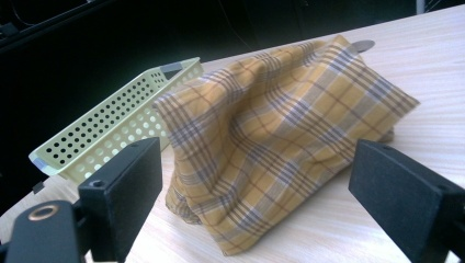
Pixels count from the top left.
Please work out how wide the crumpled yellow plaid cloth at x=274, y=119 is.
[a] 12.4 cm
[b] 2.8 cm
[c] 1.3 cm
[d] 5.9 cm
[a] 12.4 cm
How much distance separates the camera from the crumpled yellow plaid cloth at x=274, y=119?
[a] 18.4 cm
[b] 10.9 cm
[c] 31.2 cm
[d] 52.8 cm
[a] 18.4 cm
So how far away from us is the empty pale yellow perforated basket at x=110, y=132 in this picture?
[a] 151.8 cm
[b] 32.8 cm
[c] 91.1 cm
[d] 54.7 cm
[b] 32.8 cm
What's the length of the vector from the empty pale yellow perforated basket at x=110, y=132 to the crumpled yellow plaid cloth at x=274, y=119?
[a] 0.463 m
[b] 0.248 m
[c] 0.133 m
[b] 0.248 m
